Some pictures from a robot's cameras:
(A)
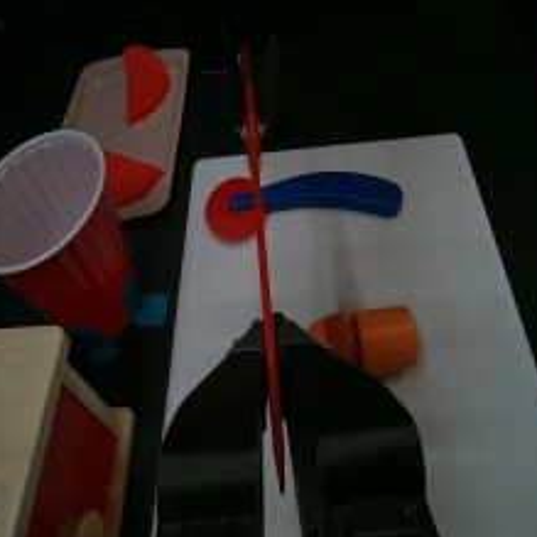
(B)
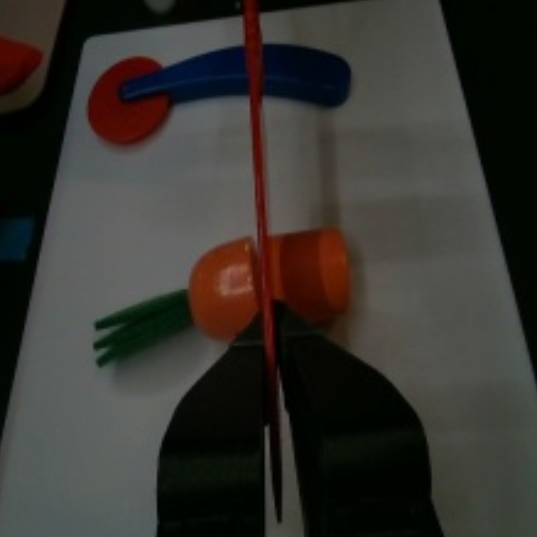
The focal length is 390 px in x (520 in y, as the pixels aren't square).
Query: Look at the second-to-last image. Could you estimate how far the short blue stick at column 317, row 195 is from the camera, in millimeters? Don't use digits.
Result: three hundred twenty-seven millimetres
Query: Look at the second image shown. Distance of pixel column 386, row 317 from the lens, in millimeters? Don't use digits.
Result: one hundred ninety millimetres
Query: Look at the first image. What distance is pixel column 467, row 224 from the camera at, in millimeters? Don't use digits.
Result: three hundred eleven millimetres
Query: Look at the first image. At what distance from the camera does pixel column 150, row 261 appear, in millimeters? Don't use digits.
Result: three hundred thirty-three millimetres
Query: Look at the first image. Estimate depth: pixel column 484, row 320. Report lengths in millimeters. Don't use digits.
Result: two hundred seventy-seven millimetres
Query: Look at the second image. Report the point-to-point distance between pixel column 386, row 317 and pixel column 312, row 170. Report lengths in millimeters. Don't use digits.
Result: seventy-five millimetres
